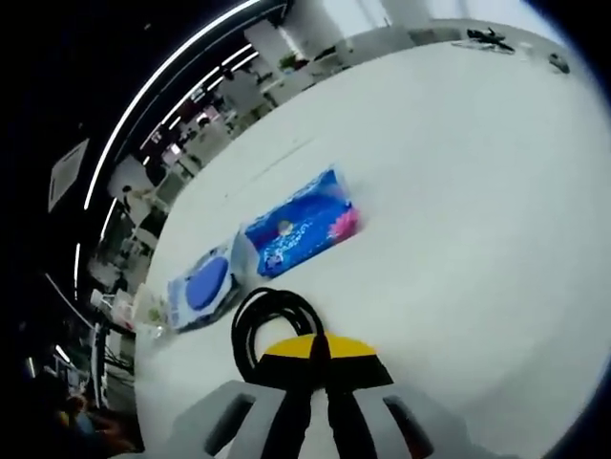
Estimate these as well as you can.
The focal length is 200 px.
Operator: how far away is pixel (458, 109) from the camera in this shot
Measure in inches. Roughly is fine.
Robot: 8 inches
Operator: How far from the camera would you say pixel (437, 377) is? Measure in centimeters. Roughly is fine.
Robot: 10 centimeters
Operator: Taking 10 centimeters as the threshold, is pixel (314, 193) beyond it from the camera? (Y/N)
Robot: Y
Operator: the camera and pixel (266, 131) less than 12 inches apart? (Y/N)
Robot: N
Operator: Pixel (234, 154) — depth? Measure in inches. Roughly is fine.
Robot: 26 inches
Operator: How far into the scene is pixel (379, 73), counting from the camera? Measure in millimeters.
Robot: 463 millimeters
